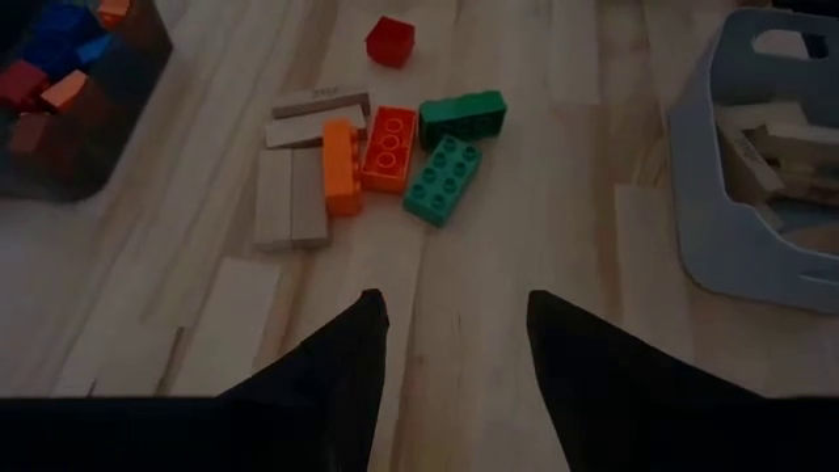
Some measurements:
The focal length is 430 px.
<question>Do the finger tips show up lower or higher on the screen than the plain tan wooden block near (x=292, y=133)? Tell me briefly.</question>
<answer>The finger tips are lower in the picture.</answer>
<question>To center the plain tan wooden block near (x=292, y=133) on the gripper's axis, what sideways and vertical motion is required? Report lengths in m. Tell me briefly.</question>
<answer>Move the gripper 0.11 metres left and 0.02 metres up.</answer>
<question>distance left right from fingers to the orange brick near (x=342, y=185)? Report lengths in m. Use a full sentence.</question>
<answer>Laterally, the orange brick near (x=342, y=185) lies away from the gripper tips by 0.06 metres left.</answer>
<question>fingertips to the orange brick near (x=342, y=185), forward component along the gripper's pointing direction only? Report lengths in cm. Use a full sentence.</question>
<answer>Depth-wise, along the approach, the orange brick near (x=342, y=185) lies in front of the fingers by 18 centimetres.</answer>
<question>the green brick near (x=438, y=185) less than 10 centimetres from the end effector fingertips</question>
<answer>No</answer>
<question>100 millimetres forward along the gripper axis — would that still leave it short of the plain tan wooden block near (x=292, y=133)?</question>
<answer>Yes</answer>
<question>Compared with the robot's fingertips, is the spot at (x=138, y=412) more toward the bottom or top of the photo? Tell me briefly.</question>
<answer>The spot at (x=138, y=412) is closer to the bottom edge than the robot's fingertips.</answer>
